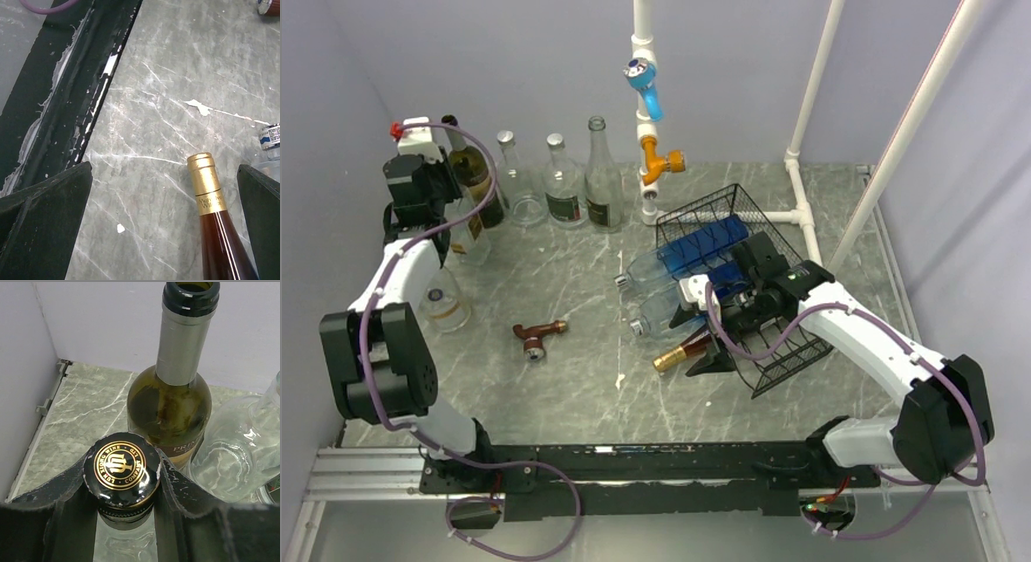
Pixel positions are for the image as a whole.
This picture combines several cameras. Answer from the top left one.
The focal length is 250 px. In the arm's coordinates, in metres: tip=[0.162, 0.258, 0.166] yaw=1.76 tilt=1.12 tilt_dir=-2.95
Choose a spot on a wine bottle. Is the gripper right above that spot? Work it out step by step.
Wine bottle: at (210, 215)
Spot straight below the gripper: (169, 187)
Gap right in the picture ≈ 0.043 m
Gap up in the picture ≈ -0.030 m
Picture right, in the arm's axes = (cos(yaw), sin(yaw)) = (cos(1.76), sin(1.76)) = (-0.188, 0.982)
Picture up, in the arm's axes = (-sin(yaw), cos(yaw)) = (-0.982, -0.188)
Move = gap right × picture right + gap up × picture up = 0.043 × (-0.188, 0.982) + (-0.030) × (-0.982, -0.188) = (0.021, 0.048) m
Target = tip + move = (0.162, 0.258) + (0.021, 0.048) = (0.183, 0.306) m
Length of the move = √(0.021² + 0.048²) = 0.052 m
Lined up (within 0.02 m)? 0.052 ≥ 0.02, so no
